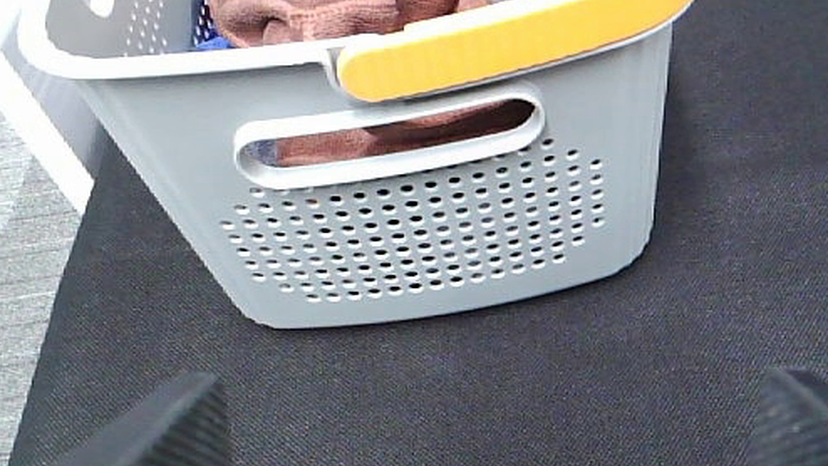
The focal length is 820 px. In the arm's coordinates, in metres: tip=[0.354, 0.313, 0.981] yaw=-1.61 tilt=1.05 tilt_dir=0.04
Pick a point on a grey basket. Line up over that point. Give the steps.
Grey basket: pixel (460, 207)
Spot straight below the gripper: below the picture
Offset right in the picture ≈ -0.030 m
Offset up in the picture ≈ 0.179 m
Picture right, in the arm's axes = (cos(yaw), sin(yaw)) = (cos(-1.61), sin(-1.61)) = (-0.039, -0.999)
Picture up, in the arm's axes = (-sin(yaw), cos(yaw)) = (0.999, -0.039)
Move = offset right · picture right + offset up · picture up = -0.030 · (-0.039, -0.999) + 0.179 · (0.999, -0.039) = (0.180, 0.023) m
Target = tip + move = (0.354, 0.313) + (0.180, 0.023) = (0.534, 0.336) m
Length of the move = √(0.180² + 0.023²) = 0.181 m
Lined up before moving (within 0.02 m)? 0.181 ≥ 0.02, so no
